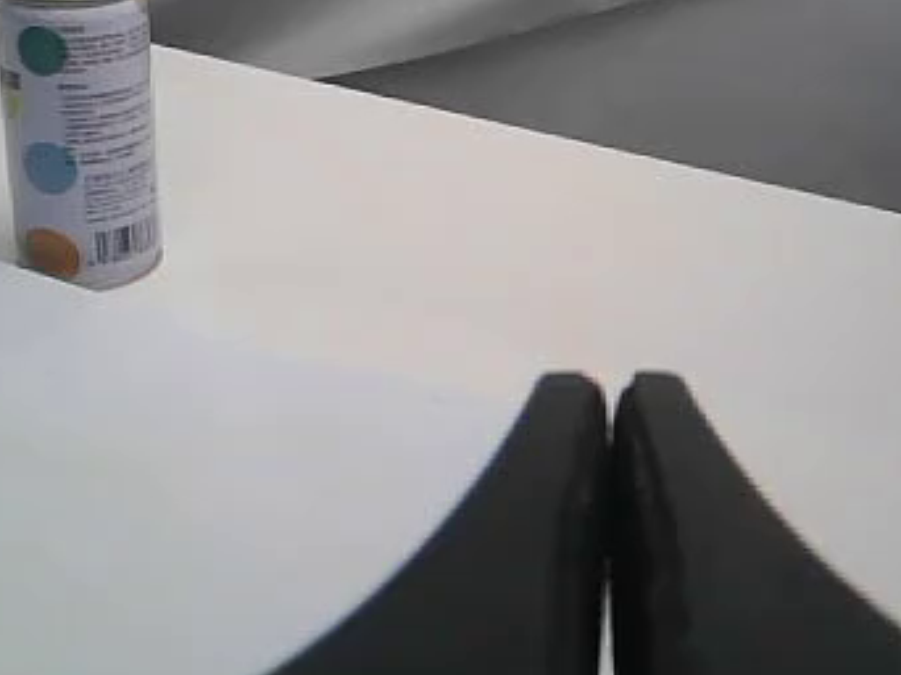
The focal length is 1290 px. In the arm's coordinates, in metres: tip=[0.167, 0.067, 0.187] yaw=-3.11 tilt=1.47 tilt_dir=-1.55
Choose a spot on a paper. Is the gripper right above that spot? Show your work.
Paper: pixel (40, 489)
Going straight down, the gripper lands: below the image
Offset right in the image ≈ -0.166 m
Offset up in the image ≈ 0.254 m
Image right, in the arm's axes = (cos(yaw), sin(yaw)) = (cos(-3.11), sin(-3.11)) = (-1.000, -0.032)
Image up, in the arm's axes = (-sin(yaw), cos(yaw)) = (0.032, -1.000)
Move = offset right × image right + offset up × image up = -0.166 × (-1.000, -0.032) + 0.254 × (0.032, -1.000) = (0.174, -0.249) m
Target = tip + move = (0.167, 0.067) + (0.174, -0.249) = (0.341, -0.182) m
Length of the move = √(0.174² + (-0.249)²) = 0.304 m
Lined up (within 0.02 m)? 0.304 ≥ 0.02, so no
